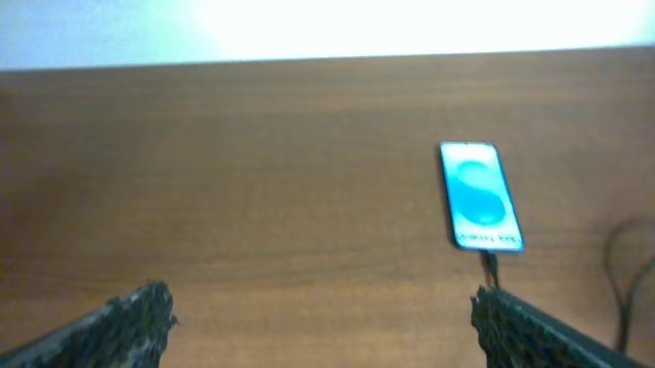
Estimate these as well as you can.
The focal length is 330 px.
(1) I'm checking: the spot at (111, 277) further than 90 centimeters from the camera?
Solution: no
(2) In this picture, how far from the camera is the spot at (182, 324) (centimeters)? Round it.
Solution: approximately 33 centimeters
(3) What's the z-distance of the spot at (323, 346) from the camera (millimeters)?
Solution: approximately 317 millimeters
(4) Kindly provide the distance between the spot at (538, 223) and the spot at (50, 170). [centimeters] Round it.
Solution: approximately 64 centimeters
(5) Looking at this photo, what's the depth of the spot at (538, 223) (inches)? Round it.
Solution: approximately 16 inches
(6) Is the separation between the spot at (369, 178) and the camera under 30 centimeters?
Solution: no
